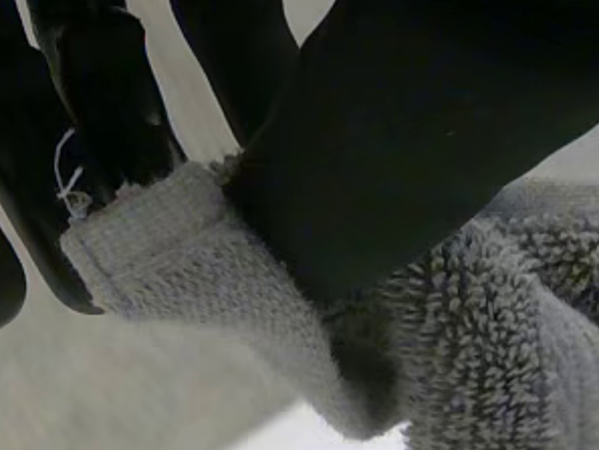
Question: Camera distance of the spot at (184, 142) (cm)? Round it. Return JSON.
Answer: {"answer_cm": 72}

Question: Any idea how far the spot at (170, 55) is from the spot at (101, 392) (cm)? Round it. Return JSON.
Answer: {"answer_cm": 31}

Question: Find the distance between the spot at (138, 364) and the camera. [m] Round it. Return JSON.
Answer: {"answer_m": 0.68}

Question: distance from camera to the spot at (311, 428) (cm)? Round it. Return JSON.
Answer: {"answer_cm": 66}

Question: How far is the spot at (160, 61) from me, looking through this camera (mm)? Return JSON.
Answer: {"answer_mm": 713}

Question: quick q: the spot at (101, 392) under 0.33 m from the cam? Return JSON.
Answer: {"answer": false}

